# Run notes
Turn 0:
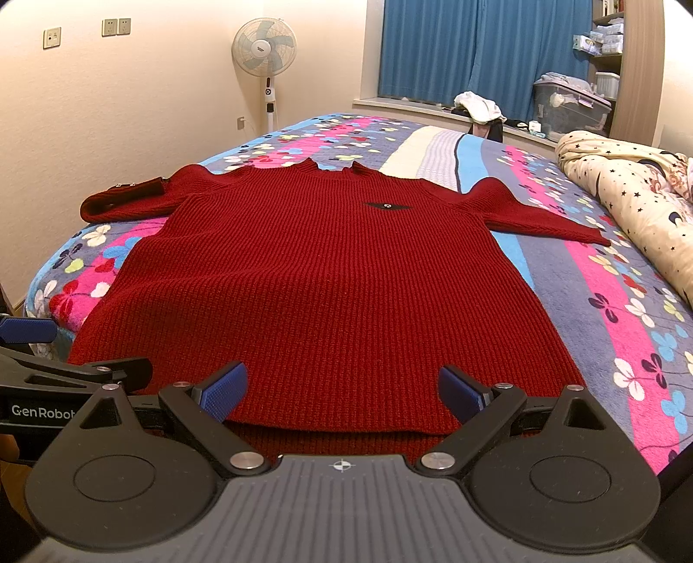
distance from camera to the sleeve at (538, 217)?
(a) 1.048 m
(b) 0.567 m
(b)
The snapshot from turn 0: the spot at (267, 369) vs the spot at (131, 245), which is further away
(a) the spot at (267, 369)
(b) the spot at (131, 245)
(b)
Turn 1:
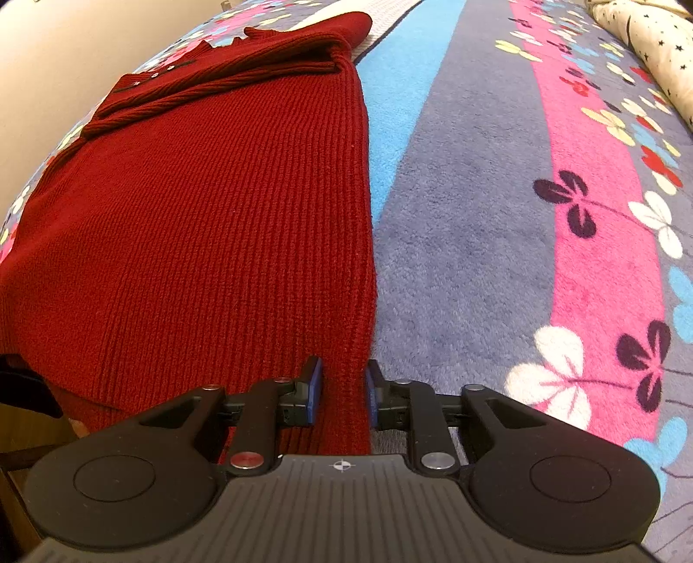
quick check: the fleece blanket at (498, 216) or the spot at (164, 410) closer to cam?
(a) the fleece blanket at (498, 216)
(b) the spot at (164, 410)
(b)
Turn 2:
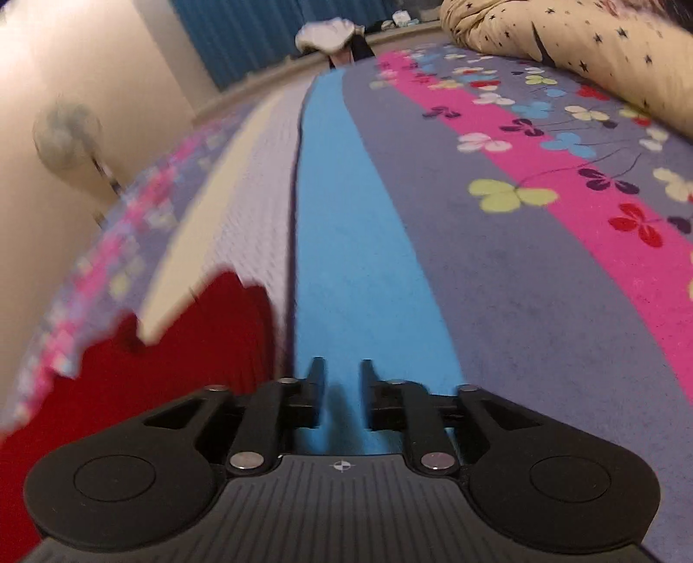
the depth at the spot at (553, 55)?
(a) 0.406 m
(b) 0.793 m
(a)
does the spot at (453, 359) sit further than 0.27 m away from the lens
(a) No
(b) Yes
(a)
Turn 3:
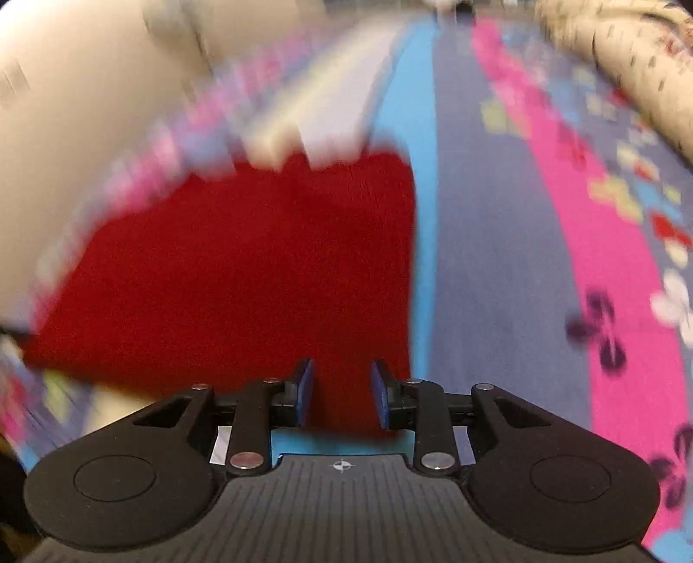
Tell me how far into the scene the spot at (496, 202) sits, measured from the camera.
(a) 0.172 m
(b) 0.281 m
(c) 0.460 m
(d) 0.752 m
(b)
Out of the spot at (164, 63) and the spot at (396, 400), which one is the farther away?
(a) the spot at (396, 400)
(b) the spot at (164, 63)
(b)
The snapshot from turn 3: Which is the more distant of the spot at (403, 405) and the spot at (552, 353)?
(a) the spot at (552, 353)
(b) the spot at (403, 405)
(a)
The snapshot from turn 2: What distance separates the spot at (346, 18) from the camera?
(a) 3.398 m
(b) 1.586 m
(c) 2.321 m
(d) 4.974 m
(b)
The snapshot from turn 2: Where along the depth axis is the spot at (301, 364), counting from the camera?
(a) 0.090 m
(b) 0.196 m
(b)
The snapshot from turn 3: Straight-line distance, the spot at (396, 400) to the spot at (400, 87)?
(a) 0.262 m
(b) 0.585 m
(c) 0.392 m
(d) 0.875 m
(b)
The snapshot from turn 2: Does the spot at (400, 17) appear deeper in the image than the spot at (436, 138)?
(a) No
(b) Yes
(b)
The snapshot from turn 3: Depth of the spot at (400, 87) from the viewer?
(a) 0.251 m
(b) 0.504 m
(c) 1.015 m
(b)
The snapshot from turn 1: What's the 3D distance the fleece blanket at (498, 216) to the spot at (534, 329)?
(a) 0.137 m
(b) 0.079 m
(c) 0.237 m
(b)
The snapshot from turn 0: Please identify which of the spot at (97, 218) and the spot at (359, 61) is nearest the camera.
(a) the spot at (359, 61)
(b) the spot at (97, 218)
(b)
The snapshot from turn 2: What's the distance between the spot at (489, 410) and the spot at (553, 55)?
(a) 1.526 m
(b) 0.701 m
(b)
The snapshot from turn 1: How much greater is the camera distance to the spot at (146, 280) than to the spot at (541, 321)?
0.026 m.
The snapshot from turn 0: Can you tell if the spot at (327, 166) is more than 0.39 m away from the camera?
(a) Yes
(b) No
(a)
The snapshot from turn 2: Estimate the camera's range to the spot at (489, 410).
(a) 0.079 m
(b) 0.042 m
(a)
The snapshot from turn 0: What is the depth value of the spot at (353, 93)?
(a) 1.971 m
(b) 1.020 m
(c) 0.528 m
(a)
